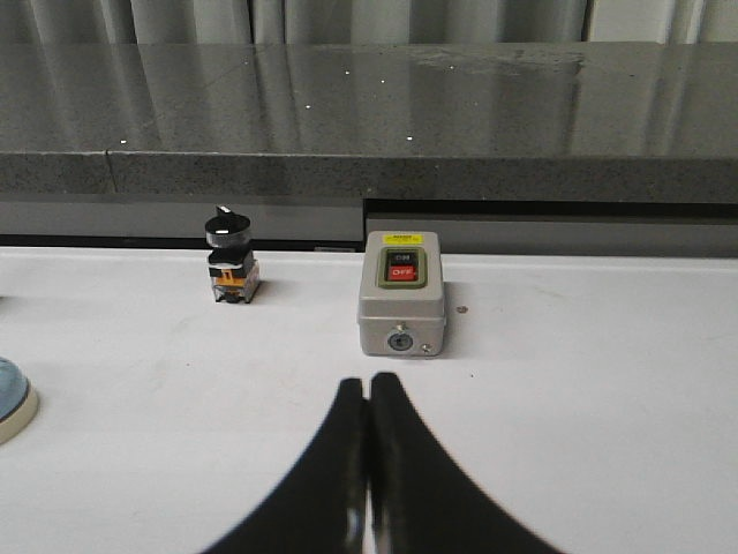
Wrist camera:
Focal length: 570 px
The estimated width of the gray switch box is 0.055 m.
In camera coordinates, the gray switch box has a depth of 0.373 m.
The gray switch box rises 0.053 m from the tabletop.
